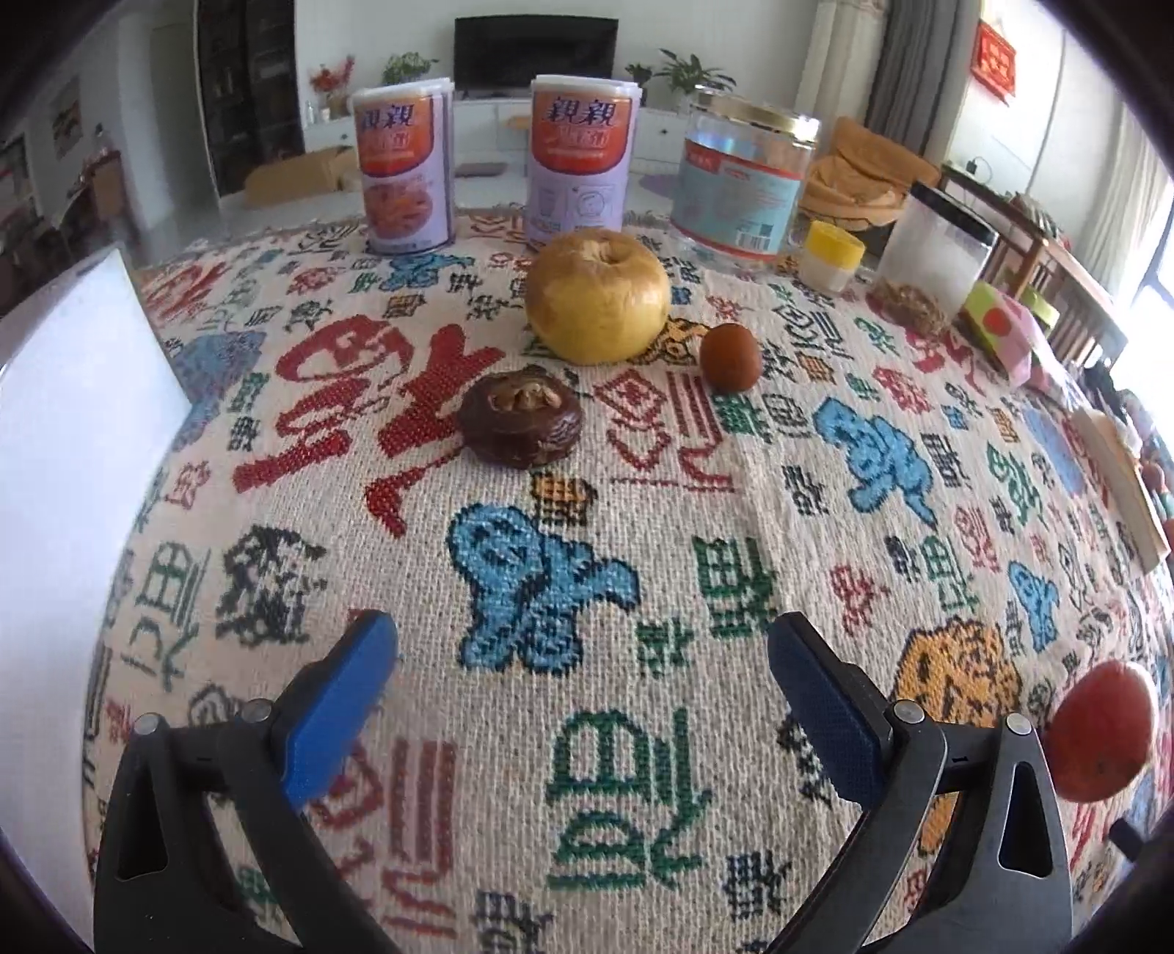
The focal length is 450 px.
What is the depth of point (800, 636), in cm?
9.2
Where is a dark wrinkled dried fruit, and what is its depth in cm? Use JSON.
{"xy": [522, 420], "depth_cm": 15.2}
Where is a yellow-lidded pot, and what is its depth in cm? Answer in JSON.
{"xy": [833, 257], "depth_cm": 26.2}
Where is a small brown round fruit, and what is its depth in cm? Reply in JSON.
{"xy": [731, 357], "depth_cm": 18.2}
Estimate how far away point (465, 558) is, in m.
0.140
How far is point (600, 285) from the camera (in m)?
0.164
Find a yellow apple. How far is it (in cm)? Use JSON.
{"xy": [599, 298], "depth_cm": 16.5}
